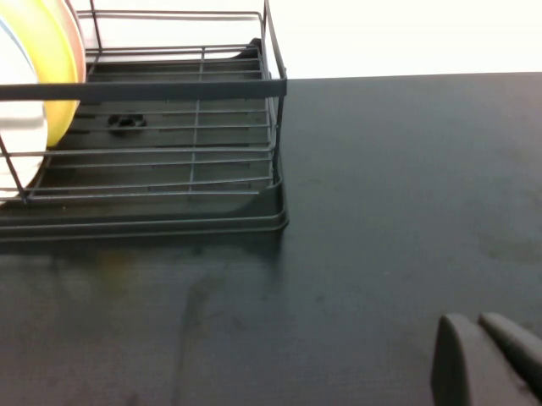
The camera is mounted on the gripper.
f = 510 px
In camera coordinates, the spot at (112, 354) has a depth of 0.33 metres.
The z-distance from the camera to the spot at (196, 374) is 0.32 metres.
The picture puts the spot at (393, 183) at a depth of 0.46 metres.
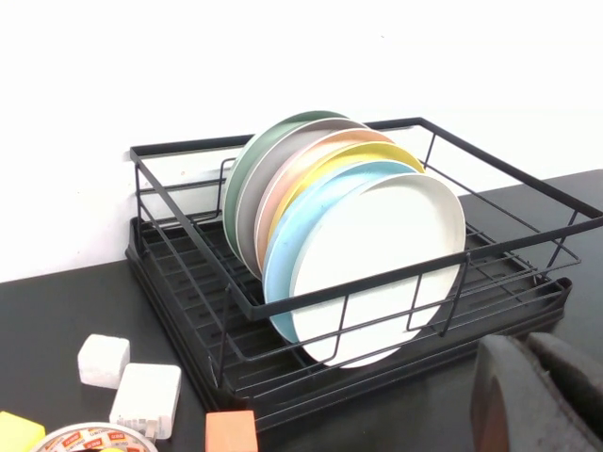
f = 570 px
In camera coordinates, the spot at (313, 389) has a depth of 0.50 metres.
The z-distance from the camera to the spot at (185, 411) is 0.48 metres.
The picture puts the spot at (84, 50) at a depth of 0.56 metres.
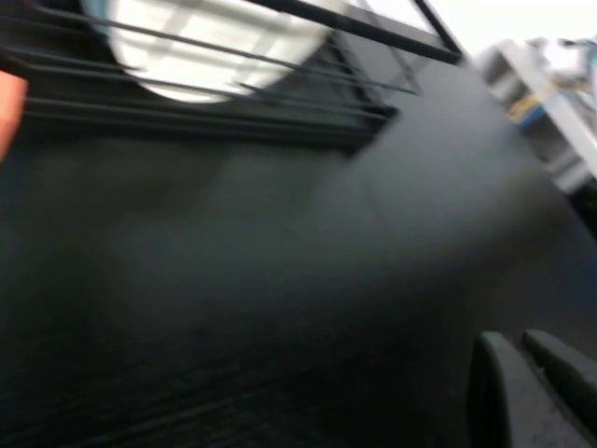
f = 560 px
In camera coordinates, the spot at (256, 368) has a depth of 0.36 metres.
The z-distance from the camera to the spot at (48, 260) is 0.32 metres.
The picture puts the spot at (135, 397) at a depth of 0.30 metres.
